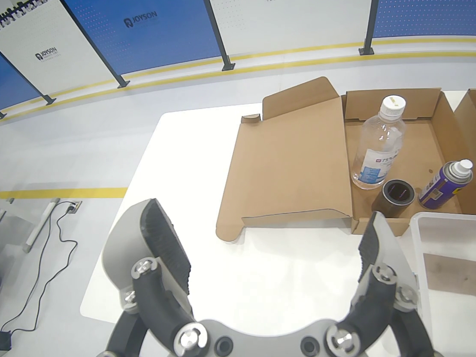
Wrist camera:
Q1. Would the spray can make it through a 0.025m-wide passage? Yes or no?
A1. no

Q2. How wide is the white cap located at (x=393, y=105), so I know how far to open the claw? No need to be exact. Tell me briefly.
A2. roughly 0.03m

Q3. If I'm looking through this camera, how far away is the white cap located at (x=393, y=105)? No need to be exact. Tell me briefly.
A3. I'd estimate 0.27m.

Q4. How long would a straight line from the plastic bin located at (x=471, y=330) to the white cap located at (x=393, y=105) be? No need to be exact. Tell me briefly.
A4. It's about 0.36m.

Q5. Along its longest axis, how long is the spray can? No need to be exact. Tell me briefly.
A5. About 0.11m.

